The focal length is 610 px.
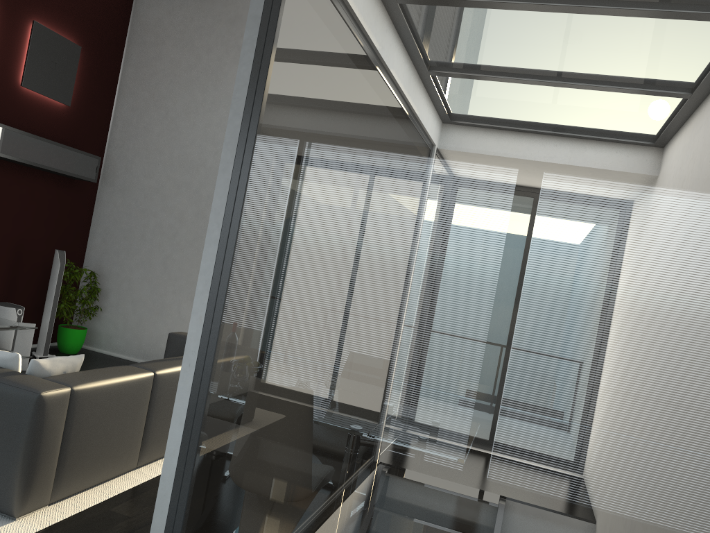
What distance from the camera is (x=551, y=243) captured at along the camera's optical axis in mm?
1718

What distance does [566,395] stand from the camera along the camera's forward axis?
168cm

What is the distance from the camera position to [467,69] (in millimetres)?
1811

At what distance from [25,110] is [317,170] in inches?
224

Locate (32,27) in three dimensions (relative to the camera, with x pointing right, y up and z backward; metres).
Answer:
(-3.25, 2.41, -6.21)

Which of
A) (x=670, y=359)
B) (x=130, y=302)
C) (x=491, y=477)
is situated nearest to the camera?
(x=670, y=359)

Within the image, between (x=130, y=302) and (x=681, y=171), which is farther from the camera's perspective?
(x=130, y=302)

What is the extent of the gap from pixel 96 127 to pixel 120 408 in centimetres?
477

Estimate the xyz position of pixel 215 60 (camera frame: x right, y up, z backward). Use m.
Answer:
(-1.63, 2.42, -7.22)

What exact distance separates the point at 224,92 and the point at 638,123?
20.2 feet

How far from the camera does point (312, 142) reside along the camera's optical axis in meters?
1.93

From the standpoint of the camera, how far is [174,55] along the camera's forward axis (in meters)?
7.39

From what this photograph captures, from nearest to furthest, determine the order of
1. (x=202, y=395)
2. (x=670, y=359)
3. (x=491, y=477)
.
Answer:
(x=670, y=359)
(x=491, y=477)
(x=202, y=395)

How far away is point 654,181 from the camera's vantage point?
165 cm

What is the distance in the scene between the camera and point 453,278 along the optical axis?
70.4 inches

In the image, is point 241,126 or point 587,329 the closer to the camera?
point 587,329

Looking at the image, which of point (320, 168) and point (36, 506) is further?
point (36, 506)

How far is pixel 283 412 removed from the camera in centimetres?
191

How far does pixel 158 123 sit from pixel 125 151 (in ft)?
1.82

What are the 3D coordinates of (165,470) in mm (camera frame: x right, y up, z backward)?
(-618, -664, -2005)

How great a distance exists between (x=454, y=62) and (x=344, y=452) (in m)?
1.21

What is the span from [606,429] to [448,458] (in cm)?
44

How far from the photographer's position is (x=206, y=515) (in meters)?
1.96
